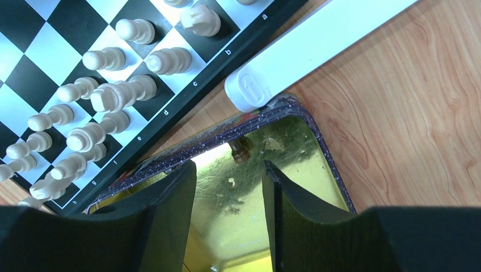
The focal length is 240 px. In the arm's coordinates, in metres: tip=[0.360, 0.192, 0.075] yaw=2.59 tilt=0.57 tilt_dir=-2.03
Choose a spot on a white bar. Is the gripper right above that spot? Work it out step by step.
White bar: at (317, 39)
Going straight down, the gripper lands at: (234, 141)
Error right in the image ~ 0.054 m
Error up in the image ~ 0.074 m
Image right, in the arm's axes = (cos(yaw), sin(yaw)) = (cos(2.59), sin(2.59)) = (-0.852, 0.524)
Image up, in the arm's axes = (-sin(yaw), cos(yaw)) = (-0.524, -0.852)
Move = error right * image right + error up * image up = 0.054 * (-0.852, 0.524) + 0.074 * (-0.524, -0.852) = (-0.085, -0.035) m
Goal = tip + move = (0.360, 0.192) + (-0.085, -0.035) = (0.275, 0.157) m
Distance to move = sqrt((-0.085)**2 + (-0.035)**2) = 0.092 m
Lined up (within 0.02 m)? 0.092 >= 0.02, so no
